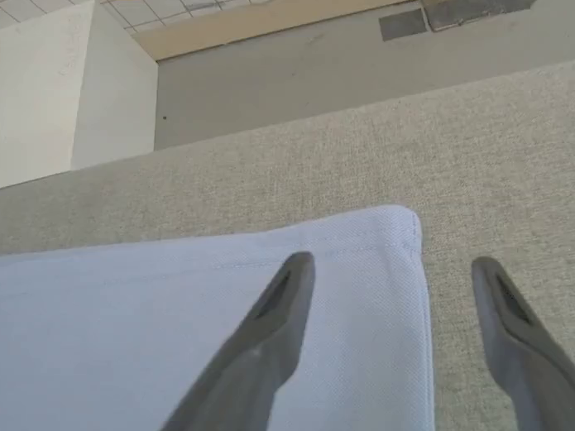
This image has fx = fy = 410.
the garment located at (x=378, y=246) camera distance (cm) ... 17
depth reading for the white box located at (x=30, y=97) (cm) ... 65
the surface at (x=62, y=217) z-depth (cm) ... 24
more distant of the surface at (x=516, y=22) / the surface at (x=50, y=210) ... surface at (x=516, y=22)
